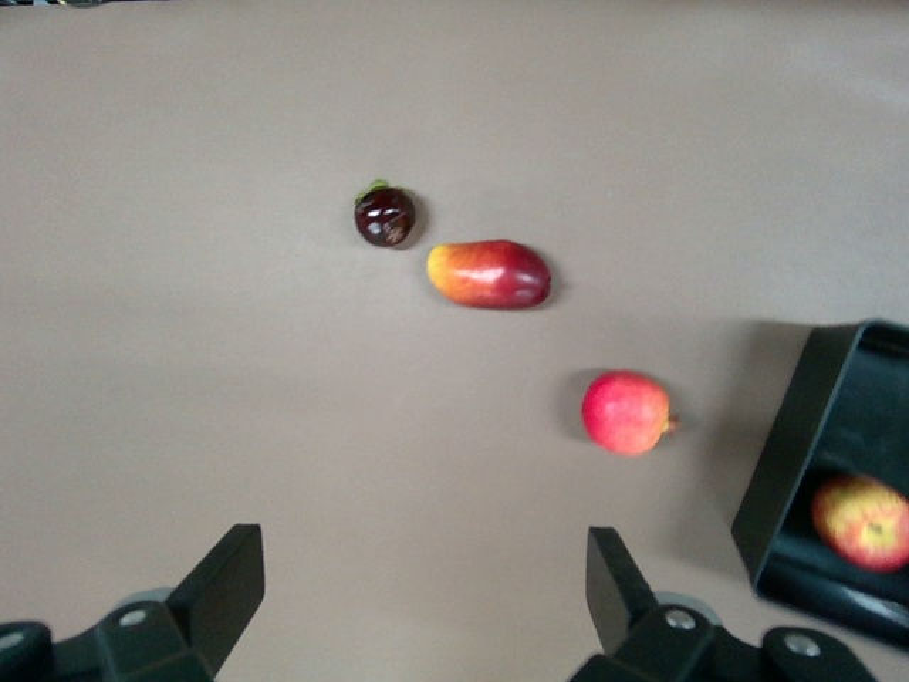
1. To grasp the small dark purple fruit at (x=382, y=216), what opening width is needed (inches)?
I'd estimate 2.3 inches.
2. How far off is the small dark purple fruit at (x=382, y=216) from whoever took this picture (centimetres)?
That's 53.4 centimetres.
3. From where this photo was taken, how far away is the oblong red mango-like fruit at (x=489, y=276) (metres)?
About 0.509 metres from the camera.
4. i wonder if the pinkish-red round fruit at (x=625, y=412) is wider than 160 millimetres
no
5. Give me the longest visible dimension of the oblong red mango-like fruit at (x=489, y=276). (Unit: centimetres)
11.8 centimetres end to end.
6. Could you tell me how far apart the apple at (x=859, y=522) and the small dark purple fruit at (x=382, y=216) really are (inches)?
I get 19.6 inches.
